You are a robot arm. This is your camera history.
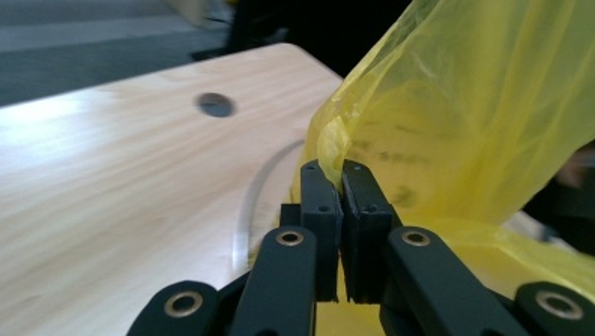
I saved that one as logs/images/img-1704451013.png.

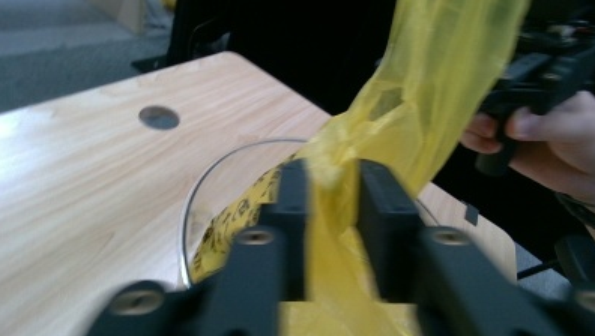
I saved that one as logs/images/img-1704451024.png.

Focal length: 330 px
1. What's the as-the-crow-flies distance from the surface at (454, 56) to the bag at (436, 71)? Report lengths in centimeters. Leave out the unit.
0.8
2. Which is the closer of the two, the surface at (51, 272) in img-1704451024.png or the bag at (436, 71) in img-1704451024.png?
bag at (436, 71) in img-1704451024.png
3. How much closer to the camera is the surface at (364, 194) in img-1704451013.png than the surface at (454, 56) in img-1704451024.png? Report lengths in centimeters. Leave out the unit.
3.8
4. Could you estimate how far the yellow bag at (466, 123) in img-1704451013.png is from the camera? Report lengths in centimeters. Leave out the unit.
16.1
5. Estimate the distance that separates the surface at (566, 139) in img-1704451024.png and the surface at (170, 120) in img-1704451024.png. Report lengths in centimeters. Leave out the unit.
40.3
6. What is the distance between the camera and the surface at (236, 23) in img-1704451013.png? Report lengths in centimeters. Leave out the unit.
148.6
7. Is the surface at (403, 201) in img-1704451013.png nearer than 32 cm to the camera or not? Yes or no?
Yes.
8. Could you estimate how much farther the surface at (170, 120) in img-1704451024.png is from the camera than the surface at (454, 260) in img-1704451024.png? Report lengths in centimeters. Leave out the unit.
35.9
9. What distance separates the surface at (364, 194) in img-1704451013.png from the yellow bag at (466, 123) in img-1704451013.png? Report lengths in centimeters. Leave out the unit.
10.3
